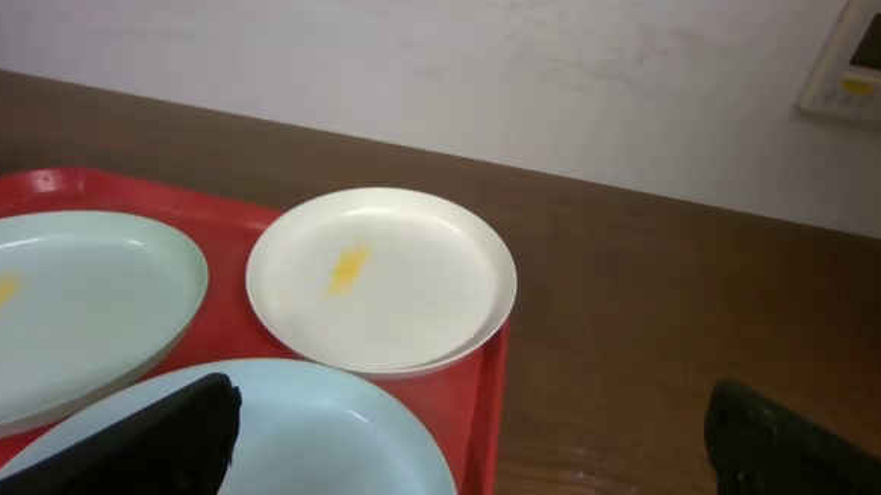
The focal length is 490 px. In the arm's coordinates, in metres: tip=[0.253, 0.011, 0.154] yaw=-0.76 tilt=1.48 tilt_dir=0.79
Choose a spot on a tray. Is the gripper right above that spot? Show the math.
Tray: pixel (451, 397)
Spot straight below the gripper: below the image
Gap right in the image ≈ 0.016 m
Gap up in the image ≈ 0.138 m
Image right, in the arm's axes = (cos(yaw), sin(yaw)) = (cos(-0.76), sin(-0.76)) = (0.725, -0.689)
Image up, in the arm's axes = (-sin(yaw), cos(yaw)) = (0.689, 0.725)
Move = gap right × image right + gap up × image up = 0.016 × (0.725, -0.689) + 0.138 × (0.689, 0.725) = (0.107, 0.089) m
Goal = tip + move = (0.253, 0.011) + (0.107, 0.089) = (0.360, 0.100) m
Length of the move = √(0.107² + 0.089²) = 0.139 m
Lined up (within 0.02 m)? 0.139 ≥ 0.02, so no
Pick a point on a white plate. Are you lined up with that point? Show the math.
White plate: pixel (380, 280)
Spot straight below the gripper: below the image
Gap right in the image ≈ -0.042 m
Gap up in the image ≈ 0.227 m
Image right, in the arm's axes = (cos(yaw), sin(yaw)) = (cos(-0.76), sin(-0.76)) = (0.725, -0.689)
Image up, in the arm's axes = (-sin(yaw), cos(yaw)) = (0.689, 0.725)
Move = gap right × image right + gap up × image up = -0.042 × (0.725, -0.689) + 0.227 × (0.689, 0.725) = (0.126, 0.194) m
Goal = tip + move = (0.253, 0.011) + (0.126, 0.194) = (0.379, 0.205) m
Length of the move = √(0.126² + 0.194²) = 0.231 m
Lined up (within 0.02 m)? 0.231 ≥ 0.02, so no
